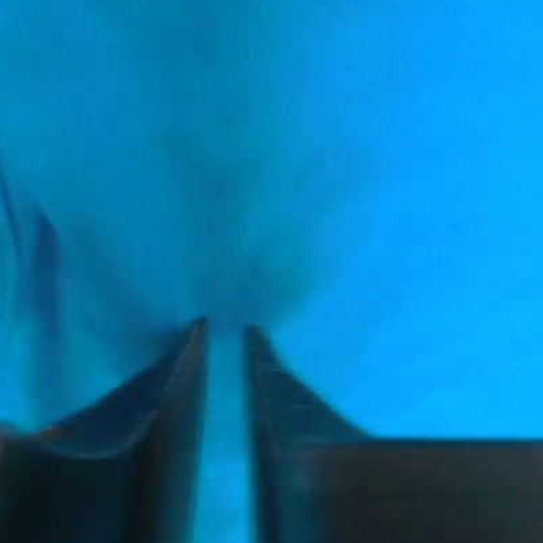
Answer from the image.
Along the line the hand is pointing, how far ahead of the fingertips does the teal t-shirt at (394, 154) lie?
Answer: 5.2 centimetres
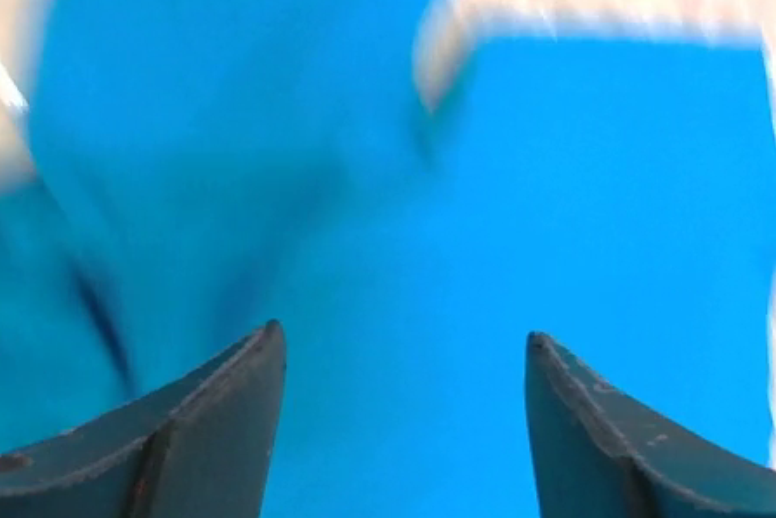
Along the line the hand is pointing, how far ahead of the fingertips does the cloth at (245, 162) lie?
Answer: 12.1 centimetres
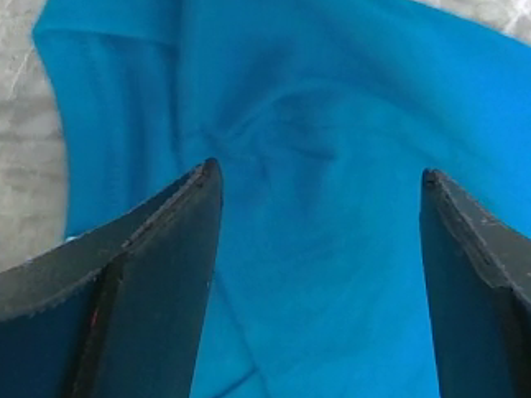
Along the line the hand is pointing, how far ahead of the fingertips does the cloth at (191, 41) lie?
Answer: 7.2 centimetres
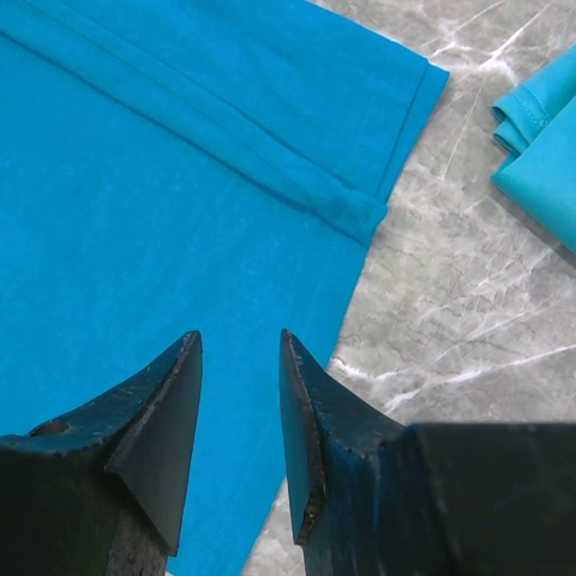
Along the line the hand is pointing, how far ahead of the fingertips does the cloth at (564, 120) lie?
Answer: 13.9 centimetres
